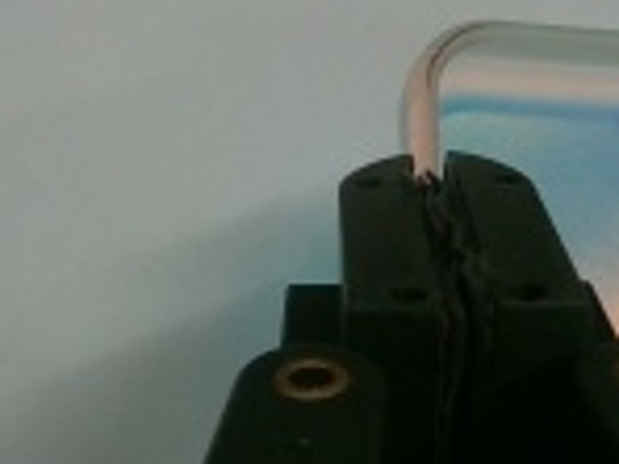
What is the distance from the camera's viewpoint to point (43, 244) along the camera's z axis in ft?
0.565

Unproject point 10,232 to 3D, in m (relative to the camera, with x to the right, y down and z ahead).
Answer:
(-0.056, 0.000, 0.173)

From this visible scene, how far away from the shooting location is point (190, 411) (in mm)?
155

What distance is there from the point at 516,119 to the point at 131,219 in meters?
0.089

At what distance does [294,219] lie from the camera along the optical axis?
17.6cm

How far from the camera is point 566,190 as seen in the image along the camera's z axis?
4.24 inches

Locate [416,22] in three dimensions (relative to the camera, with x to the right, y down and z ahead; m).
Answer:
(0.024, -0.048, 0.204)

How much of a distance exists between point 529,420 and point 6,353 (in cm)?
11.4

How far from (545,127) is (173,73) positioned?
10.5 cm

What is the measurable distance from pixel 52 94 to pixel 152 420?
3.00 inches

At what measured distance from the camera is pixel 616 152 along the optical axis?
0.110 metres

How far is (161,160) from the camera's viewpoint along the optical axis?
18.3cm

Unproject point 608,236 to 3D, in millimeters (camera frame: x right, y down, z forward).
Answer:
(36, 0, 107)

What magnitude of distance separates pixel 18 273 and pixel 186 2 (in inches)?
2.97

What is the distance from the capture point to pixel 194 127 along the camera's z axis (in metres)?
0.187

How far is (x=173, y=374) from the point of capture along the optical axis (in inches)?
6.26

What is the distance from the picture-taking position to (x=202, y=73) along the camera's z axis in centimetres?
19.5
